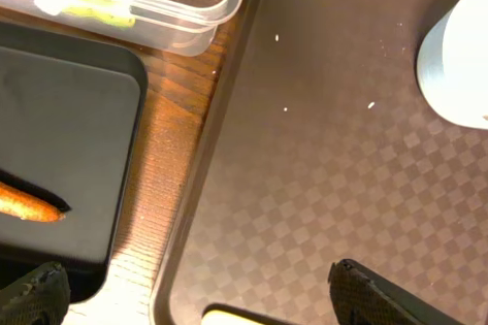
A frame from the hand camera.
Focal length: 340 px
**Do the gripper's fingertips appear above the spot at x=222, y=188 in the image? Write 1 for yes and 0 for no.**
0.

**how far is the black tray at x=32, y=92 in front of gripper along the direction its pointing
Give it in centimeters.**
That'd be 20.1 cm.

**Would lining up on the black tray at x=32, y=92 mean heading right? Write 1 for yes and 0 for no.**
0

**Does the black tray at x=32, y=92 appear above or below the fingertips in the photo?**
The black tray at x=32, y=92 appears above the fingertips in the photo.

